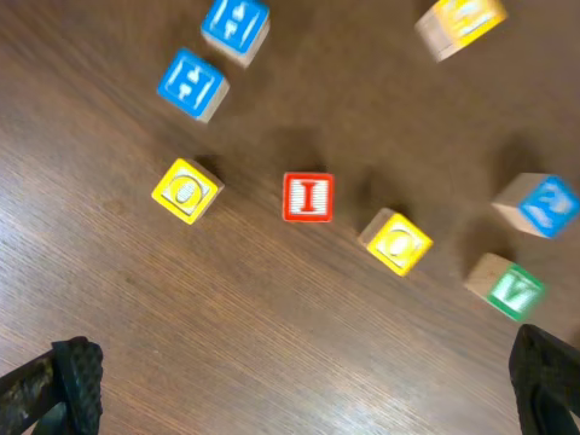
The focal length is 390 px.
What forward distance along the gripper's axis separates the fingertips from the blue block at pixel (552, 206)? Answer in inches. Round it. 6
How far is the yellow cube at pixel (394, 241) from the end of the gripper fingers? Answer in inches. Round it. 7
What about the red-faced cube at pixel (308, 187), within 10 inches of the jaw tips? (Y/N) Y
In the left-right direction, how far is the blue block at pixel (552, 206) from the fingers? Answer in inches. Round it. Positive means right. 7
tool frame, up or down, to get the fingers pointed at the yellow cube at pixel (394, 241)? down
